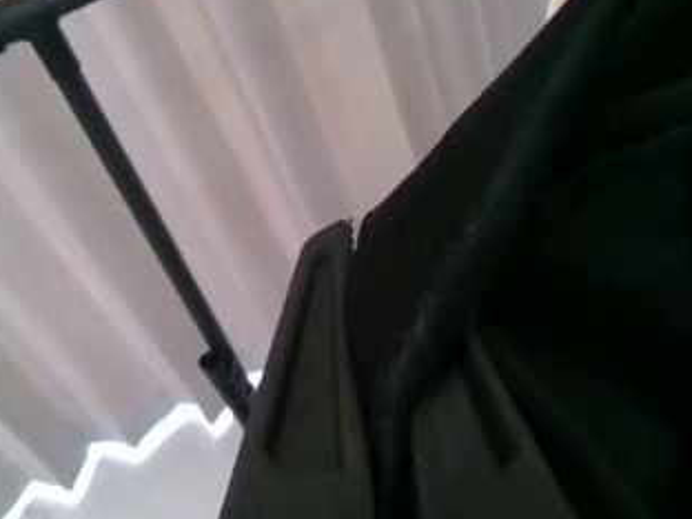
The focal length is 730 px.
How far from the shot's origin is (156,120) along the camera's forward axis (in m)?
1.18

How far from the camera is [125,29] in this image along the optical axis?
3.521 ft

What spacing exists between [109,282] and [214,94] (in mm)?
420

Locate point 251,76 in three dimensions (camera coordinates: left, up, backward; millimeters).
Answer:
(158, 302, -1186)

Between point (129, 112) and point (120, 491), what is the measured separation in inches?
33.11

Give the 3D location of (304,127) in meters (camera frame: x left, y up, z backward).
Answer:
(0.075, 0.233, -1.280)

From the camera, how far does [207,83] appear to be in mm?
1167

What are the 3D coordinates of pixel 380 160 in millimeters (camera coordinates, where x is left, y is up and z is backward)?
(-63, 186, -1379)

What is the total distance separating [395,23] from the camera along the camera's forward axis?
1220mm

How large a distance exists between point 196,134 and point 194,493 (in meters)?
0.75

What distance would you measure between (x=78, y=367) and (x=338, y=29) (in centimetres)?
83.1

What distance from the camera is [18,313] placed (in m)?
1.30

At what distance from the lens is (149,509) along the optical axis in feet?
4.83

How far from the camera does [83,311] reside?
1.35 m

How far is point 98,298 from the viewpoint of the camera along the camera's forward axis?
1343 mm

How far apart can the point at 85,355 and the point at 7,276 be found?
0.24 m

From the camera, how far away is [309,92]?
4.076 feet
